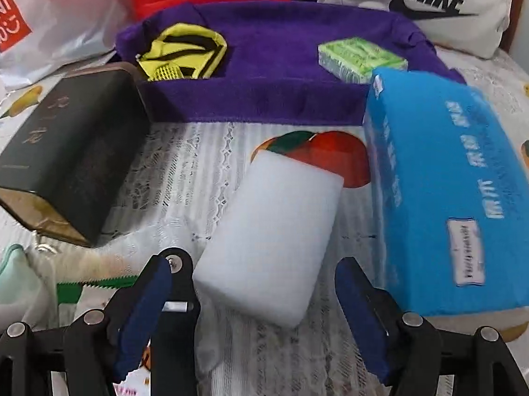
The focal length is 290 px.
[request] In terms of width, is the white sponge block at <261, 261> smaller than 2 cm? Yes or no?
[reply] no
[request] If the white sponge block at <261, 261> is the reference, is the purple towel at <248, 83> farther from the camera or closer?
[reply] farther
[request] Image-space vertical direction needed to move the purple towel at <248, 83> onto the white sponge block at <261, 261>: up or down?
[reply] down
